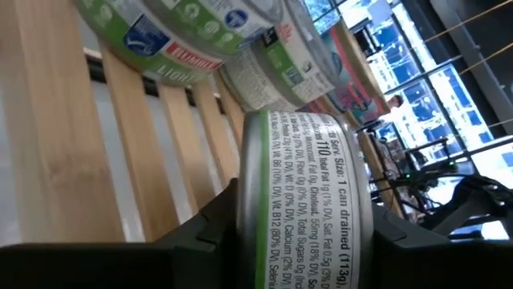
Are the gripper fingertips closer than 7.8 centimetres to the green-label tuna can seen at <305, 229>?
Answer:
yep
